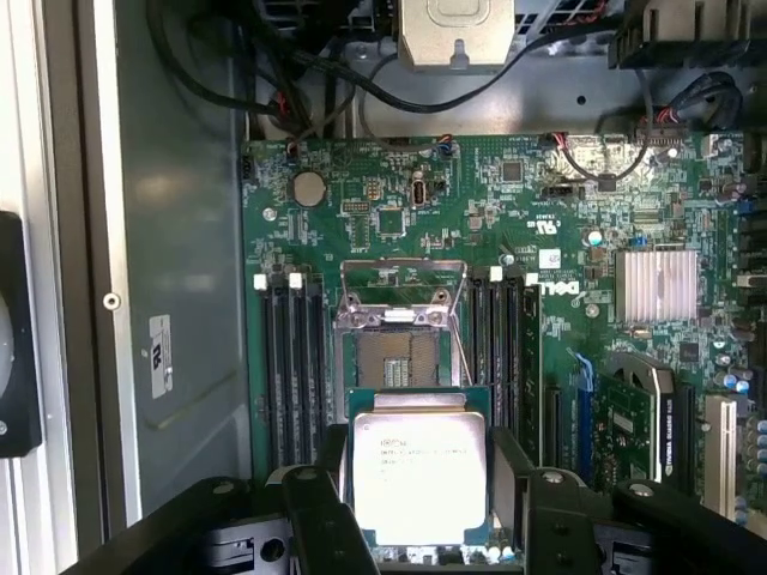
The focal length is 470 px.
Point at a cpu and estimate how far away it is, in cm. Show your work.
Position in the image: (420, 471)
Opposite edges: (416, 391), (416, 542)
Size in the image = 542 - 391 = 151 px
True size ≈ 4.2 cm
Distance = focal length · true size / size in the image = 470 · 4.2 / 151 = 13.1 cm
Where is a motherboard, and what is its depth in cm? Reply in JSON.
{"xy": [360, 191], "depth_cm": 28.6}
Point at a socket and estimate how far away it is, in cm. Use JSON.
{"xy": [397, 351], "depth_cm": 28.5}
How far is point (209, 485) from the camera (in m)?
0.10
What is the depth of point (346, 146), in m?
0.28
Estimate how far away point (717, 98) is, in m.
0.28
